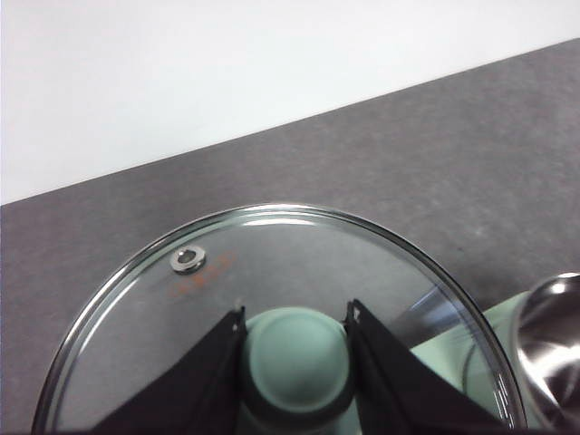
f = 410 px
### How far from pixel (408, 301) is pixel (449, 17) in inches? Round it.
24 inches

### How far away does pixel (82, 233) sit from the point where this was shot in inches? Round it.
19 inches

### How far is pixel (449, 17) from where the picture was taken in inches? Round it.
24 inches

